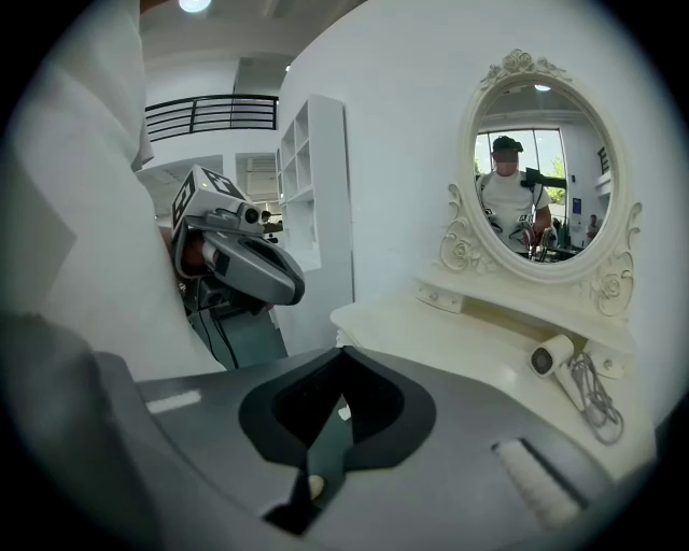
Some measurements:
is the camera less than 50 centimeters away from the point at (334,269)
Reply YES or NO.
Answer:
NO
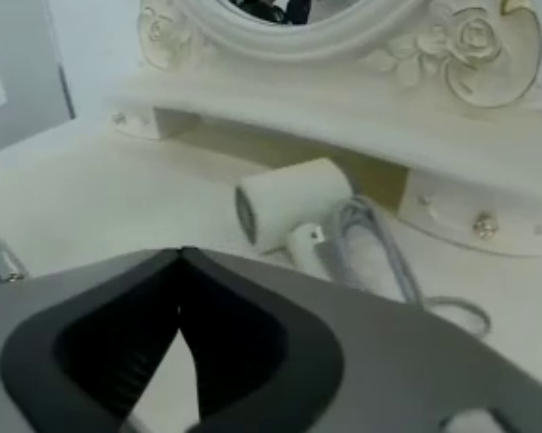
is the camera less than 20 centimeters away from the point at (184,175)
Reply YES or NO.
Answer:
NO
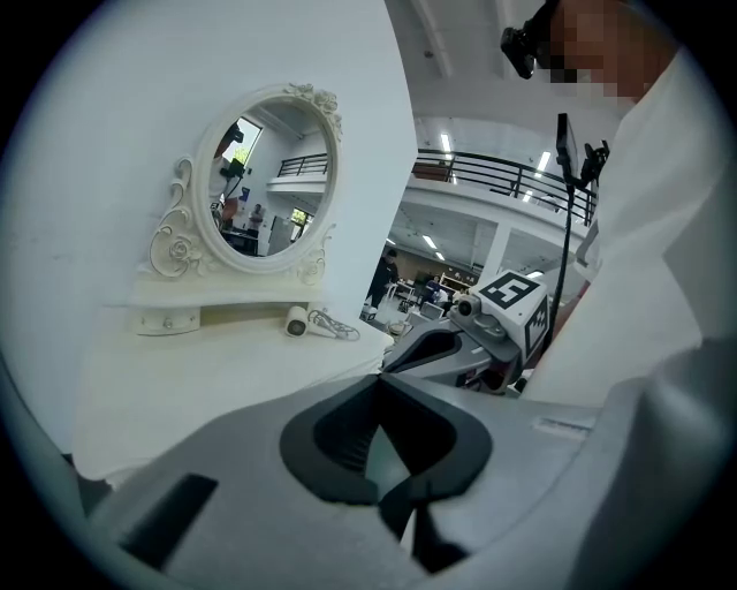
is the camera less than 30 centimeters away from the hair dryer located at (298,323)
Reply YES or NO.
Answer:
NO
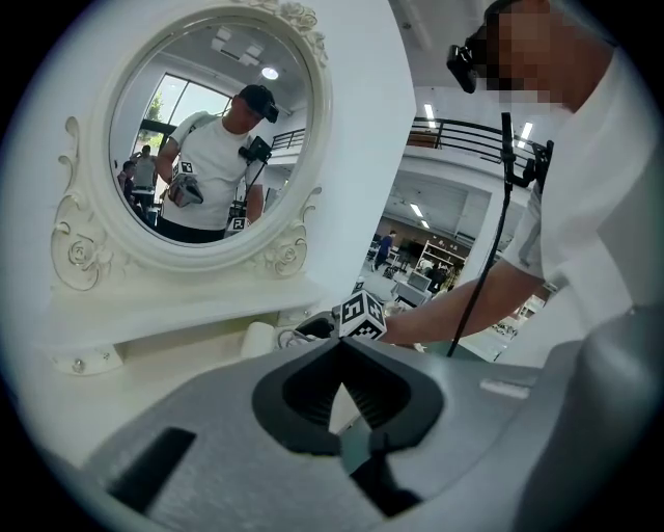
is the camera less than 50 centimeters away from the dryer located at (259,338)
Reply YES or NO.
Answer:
YES
